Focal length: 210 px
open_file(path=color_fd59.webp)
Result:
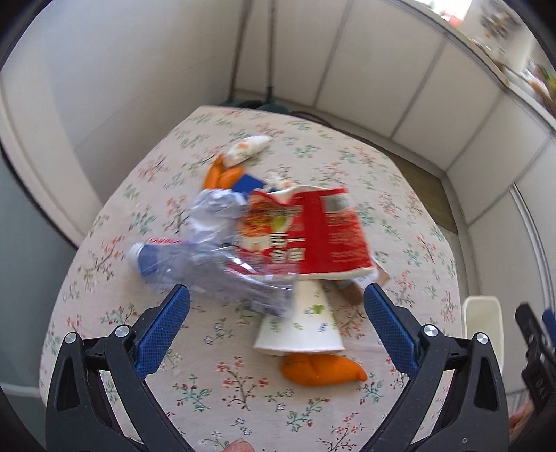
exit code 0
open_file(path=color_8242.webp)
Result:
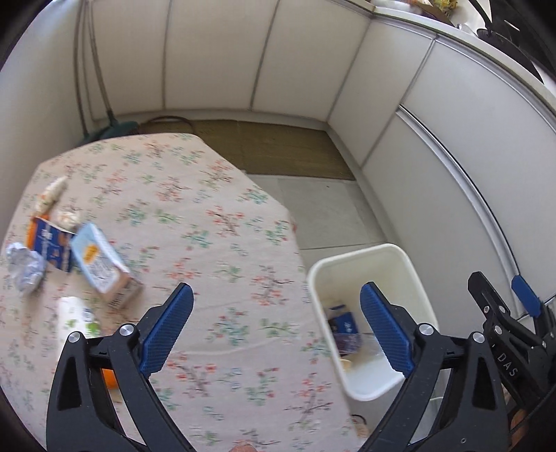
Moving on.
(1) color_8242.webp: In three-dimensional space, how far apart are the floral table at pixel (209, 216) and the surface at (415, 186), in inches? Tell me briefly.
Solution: It comes to 23.2 in.
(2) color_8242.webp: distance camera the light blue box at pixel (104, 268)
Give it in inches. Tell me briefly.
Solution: 7.4 in.
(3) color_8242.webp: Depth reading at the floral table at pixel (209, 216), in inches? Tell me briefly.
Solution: The depth is 12.0 in.
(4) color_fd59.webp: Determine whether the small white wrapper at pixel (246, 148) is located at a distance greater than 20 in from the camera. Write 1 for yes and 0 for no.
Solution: 0
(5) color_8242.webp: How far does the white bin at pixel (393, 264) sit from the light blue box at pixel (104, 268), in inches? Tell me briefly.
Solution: They're about 18.4 in apart.
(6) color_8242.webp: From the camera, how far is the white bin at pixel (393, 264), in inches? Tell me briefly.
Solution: The depth is 14.7 in.
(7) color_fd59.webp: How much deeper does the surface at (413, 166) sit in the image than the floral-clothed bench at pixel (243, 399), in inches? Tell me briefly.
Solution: Estimated 31.0 in.
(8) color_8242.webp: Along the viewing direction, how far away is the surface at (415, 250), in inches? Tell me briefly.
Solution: 22.2 in or so.
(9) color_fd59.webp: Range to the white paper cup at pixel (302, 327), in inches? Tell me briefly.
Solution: It's about 7.1 in away.
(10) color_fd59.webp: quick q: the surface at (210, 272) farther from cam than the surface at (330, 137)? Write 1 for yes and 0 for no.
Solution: 0
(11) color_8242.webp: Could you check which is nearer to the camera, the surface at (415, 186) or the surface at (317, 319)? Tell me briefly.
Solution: The surface at (317, 319) is nearer.
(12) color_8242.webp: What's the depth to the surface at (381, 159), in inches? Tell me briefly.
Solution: 26.9 in or so.
